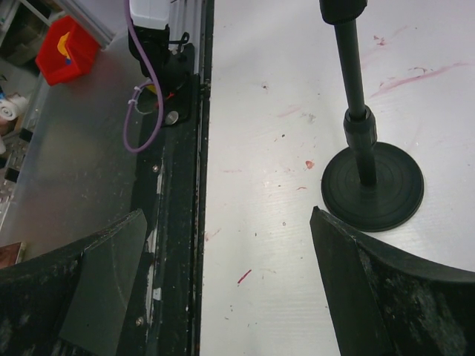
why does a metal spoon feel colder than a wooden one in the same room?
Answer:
Metal conducts heat away from your hand faster than wood does.
How far to go forward till I'm level with the spot at pixel (370, 185)? (in centimeters) Answer in a sentence.
Answer:
The approach-axis offset between the TCP and the spot at pixel (370, 185) is 12.4 centimetres.
Give the horizontal offset in the image from the fingertips to the spot at pixel (370, 185). (in centimeters) Answer in a sentence.
Answer:
Lining my fingers up with the spot at pixel (370, 185) takes a sideways move of 15.5 centimetres right.
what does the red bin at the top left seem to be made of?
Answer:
Plastic, by the look of it
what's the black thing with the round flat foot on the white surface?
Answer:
It looks like the base and pole of a stand.
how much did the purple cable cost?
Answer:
Can't tell the cable's price from a photo.
